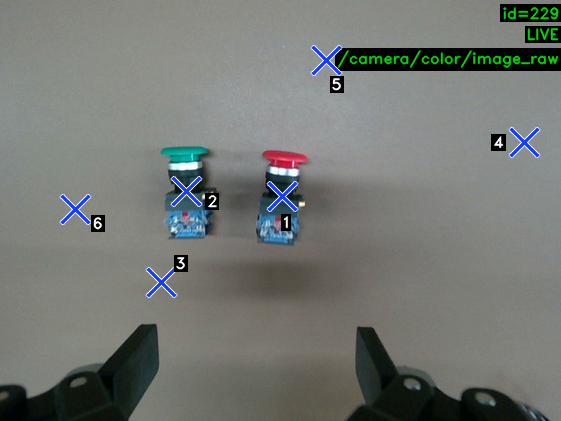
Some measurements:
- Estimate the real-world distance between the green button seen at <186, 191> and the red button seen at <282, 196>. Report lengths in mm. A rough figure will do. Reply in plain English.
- I'd say 83 millimeters.
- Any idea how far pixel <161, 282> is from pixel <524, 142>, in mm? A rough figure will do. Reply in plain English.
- Roughly 359 millimeters in a straight line.
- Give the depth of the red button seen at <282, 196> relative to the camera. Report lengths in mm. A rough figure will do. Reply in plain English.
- Estimated at 292 millimeters.
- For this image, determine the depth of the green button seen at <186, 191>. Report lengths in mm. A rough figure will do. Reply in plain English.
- Somewhere near 290 millimeters.
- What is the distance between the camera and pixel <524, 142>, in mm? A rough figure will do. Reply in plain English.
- Approximately 297 millimeters.
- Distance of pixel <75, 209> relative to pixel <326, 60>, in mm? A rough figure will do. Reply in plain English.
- approx 268 millimeters
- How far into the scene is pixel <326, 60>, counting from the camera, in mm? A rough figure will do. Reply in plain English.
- 290 millimeters from the camera.
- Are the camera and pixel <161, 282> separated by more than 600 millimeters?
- nope
